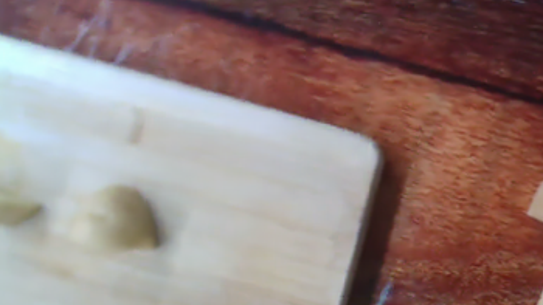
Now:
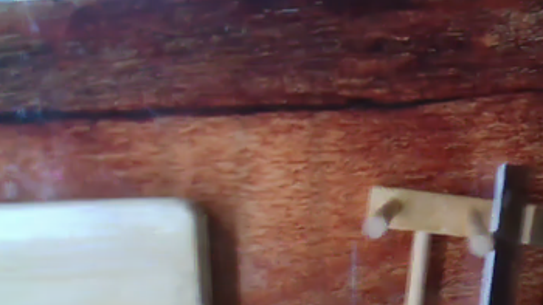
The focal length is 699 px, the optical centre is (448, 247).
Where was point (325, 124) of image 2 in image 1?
[514, 112]
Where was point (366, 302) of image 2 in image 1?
[499, 286]
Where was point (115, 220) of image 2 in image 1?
[305, 138]
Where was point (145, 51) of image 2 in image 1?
out of view
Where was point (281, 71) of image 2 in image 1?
[493, 53]
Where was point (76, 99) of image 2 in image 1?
[304, 21]
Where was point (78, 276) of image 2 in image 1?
[254, 177]
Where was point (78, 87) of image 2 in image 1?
[309, 11]
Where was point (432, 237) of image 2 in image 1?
out of view
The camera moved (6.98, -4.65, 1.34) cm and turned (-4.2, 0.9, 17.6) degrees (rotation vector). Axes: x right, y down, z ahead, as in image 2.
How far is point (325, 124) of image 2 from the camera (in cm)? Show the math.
Match in image 1: (514, 112)
Lens distortion: small
Without the rotation = (514, 112) rotated by (4.2, -0.9, -17.6) degrees = (452, 47)
Parallax in x = 452 - 325 = 127 px
Pixels from centre = 452 - 448 = 4 px
Depth = (focal length * move right - pixels from centre * move ahead) / parallax = (699 * 6.98 - 4 * 1.34) / 127 = (4879.02 - 5.36) / 127 = 4873.66 / 127 = 38.4 cm
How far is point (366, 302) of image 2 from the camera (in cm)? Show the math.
Match in image 1: (499, 286)
Lens distortion: small
Without the rotation = (499, 286) rotated by (4.2, -0.9, -17.6) degrees = (490, 220)
Parallax in x = 490 - 366 = 124 px
Pixels from centre = 490 - 448 = 42 px
Depth = (focal length * move right - pixels from centre * move ahead) / parallax = (699 * 6.98 - 42 * 1.34) / 124 = (4879.02 - 56.28) / 124 = 4822.74 / 124 = 38.9 cm
